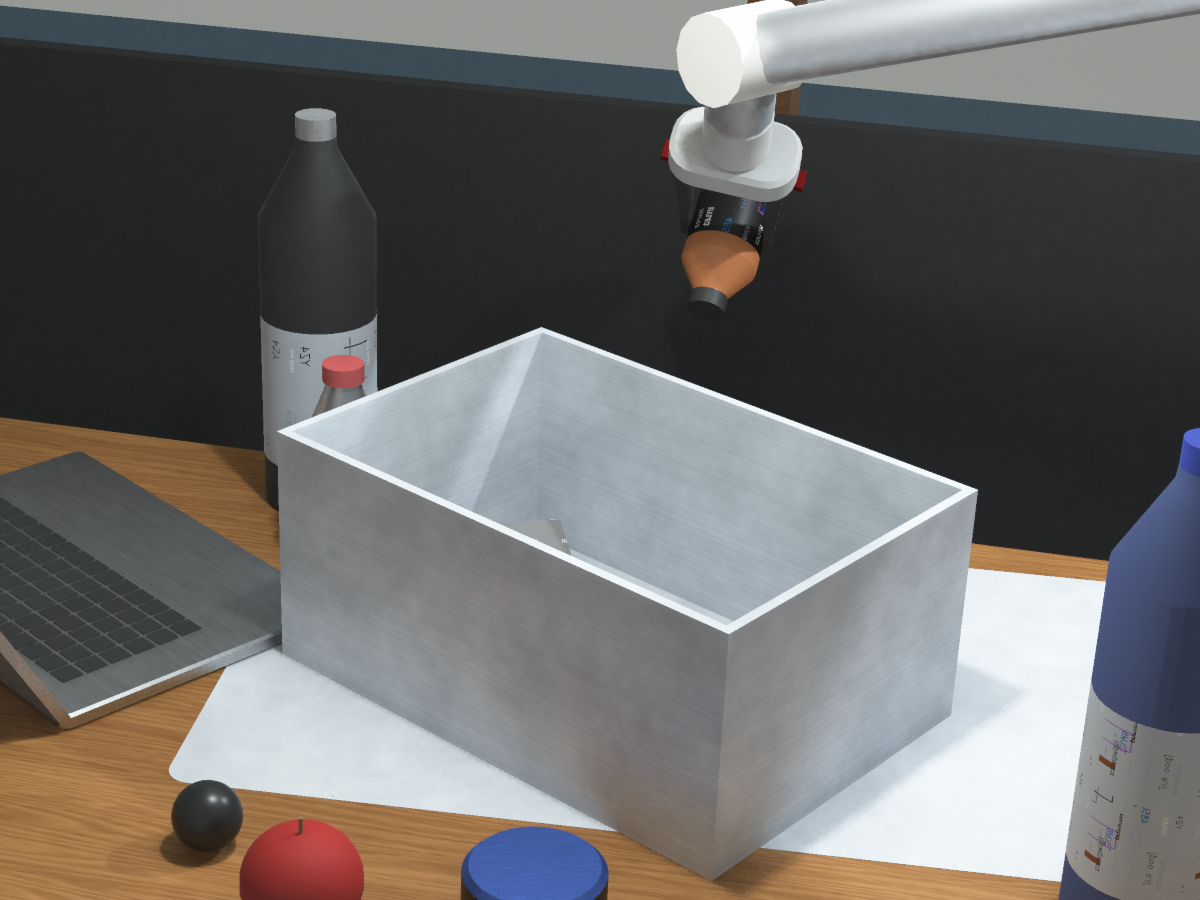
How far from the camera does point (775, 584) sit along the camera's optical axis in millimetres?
1620

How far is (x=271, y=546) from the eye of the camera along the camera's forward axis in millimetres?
1742

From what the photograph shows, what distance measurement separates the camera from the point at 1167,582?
1229 millimetres

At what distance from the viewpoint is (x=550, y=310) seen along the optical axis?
2.033 metres

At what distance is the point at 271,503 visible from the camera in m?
1.799

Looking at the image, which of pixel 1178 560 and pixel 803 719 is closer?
pixel 1178 560

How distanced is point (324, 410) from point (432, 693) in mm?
252

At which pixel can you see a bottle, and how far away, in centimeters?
(313, 280), 169.8 centimeters

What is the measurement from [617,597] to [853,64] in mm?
427

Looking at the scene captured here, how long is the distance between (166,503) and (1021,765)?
2.244 ft

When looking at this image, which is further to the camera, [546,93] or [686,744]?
[546,93]

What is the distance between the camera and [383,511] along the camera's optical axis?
4.849 ft

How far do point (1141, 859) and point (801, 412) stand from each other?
0.784 m

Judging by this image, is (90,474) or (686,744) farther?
(90,474)

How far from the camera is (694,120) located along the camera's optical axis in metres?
1.729

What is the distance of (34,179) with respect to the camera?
2088 millimetres

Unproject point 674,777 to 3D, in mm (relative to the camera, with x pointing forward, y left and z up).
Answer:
(1373, -44, -195)

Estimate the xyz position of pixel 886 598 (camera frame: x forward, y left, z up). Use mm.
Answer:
(1437, -178, -92)
